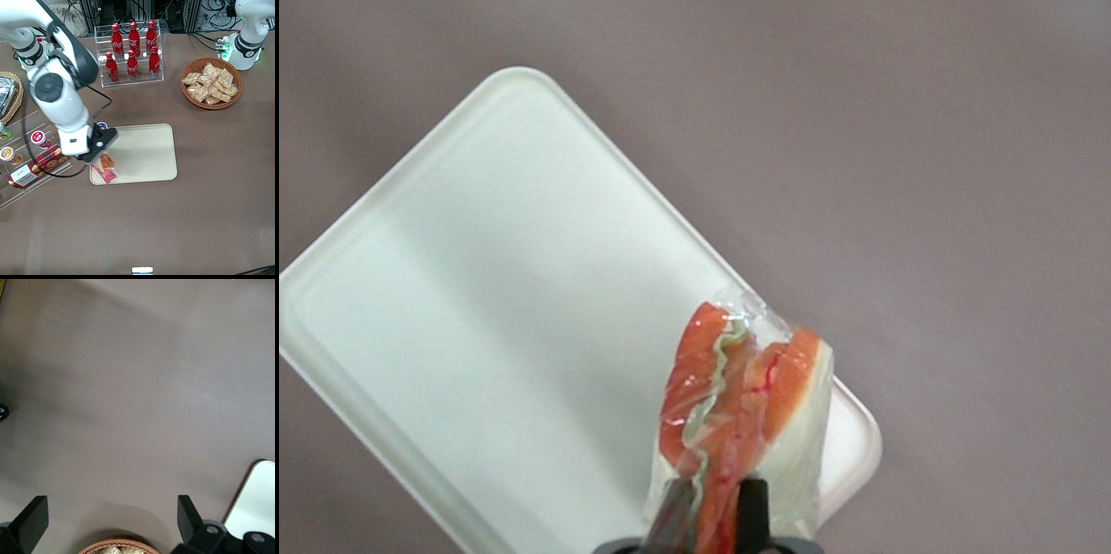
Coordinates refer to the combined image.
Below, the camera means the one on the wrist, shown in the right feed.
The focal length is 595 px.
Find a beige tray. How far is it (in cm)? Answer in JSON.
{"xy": [490, 334], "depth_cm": 41.7}
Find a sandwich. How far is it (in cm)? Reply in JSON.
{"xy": [738, 425], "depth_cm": 16.7}
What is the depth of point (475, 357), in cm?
41.6
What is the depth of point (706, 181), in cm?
42.3
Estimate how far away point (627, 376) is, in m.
0.417
